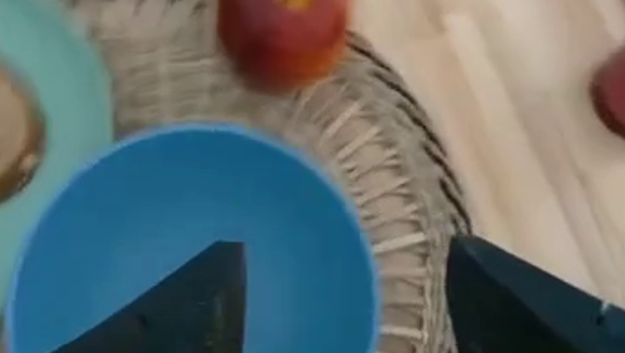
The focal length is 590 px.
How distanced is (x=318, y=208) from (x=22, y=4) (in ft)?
0.63

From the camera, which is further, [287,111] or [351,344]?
[287,111]

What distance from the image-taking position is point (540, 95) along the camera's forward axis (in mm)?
389

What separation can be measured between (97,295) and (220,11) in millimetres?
149

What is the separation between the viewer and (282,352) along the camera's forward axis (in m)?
0.28

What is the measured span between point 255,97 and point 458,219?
0.452ft

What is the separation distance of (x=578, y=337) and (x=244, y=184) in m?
0.22

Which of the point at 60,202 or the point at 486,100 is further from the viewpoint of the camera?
the point at 486,100

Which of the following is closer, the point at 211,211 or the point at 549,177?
the point at 211,211

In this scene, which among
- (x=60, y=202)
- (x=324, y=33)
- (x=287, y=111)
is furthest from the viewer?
(x=287, y=111)

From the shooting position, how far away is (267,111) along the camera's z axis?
34.6 cm

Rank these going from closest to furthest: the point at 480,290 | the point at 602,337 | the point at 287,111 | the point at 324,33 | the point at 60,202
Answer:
the point at 602,337 < the point at 480,290 < the point at 60,202 < the point at 324,33 < the point at 287,111

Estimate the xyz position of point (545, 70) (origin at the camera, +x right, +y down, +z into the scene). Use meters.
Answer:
(0.155, -0.071, 0.394)

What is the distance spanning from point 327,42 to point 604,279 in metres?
0.22

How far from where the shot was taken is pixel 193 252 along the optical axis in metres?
0.30

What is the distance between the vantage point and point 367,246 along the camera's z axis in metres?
0.26

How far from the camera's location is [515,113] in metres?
0.38

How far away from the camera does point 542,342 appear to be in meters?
0.08

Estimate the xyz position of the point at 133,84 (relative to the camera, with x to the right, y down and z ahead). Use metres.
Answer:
(-0.103, -0.053, 0.335)

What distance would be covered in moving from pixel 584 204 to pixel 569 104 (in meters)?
0.07

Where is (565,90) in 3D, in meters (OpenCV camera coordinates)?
(0.167, -0.057, 0.393)

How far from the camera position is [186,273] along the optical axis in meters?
0.09

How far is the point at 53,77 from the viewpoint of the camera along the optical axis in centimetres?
31.0
